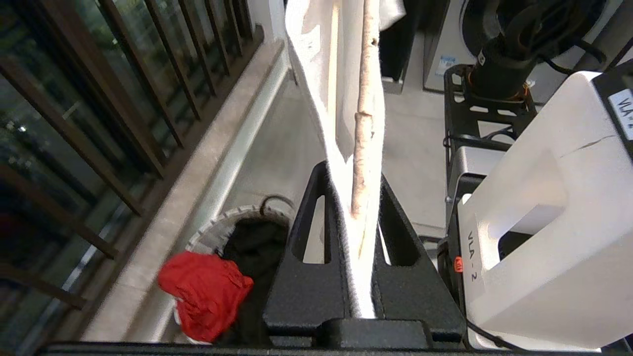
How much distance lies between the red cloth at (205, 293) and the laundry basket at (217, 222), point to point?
Approximately 20.5cm.
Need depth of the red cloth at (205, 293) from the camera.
I'd estimate 68.8cm.
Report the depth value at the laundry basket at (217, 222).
That's 84.2cm.
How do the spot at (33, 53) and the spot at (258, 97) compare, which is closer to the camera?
The spot at (33, 53) is the nearer one.
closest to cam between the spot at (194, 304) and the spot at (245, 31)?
I'd say the spot at (194, 304).
